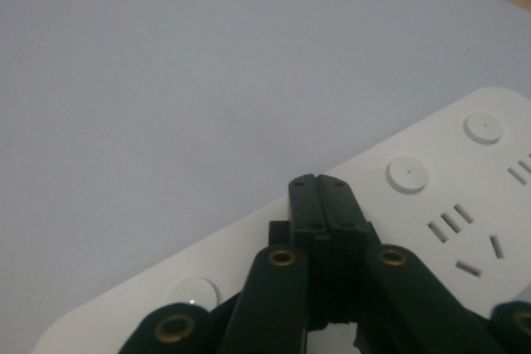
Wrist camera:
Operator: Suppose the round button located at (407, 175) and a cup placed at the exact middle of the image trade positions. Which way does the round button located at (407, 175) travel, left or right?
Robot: Left.
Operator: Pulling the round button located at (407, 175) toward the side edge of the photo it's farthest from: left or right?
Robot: Left.
